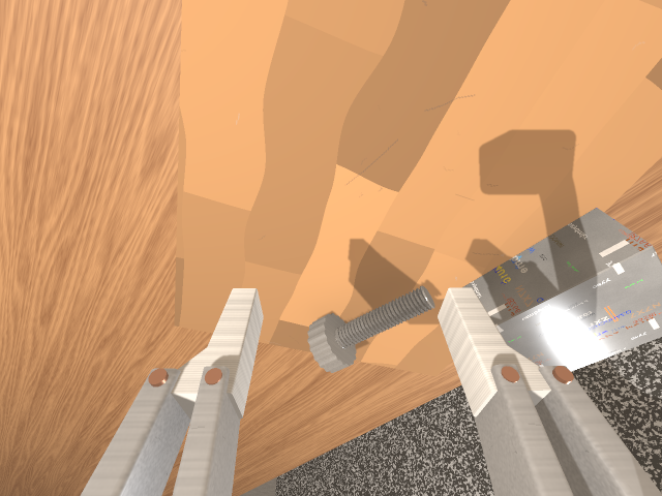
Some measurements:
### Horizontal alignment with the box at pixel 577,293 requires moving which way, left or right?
I'd say right.

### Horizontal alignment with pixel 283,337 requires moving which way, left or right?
I'd say left.

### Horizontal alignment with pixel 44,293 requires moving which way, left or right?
I'd say left.

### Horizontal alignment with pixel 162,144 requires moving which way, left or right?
I'd say left.

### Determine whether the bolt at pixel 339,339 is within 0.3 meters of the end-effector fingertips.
yes

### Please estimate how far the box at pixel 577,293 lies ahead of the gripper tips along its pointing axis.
It's 5.4 centimeters.

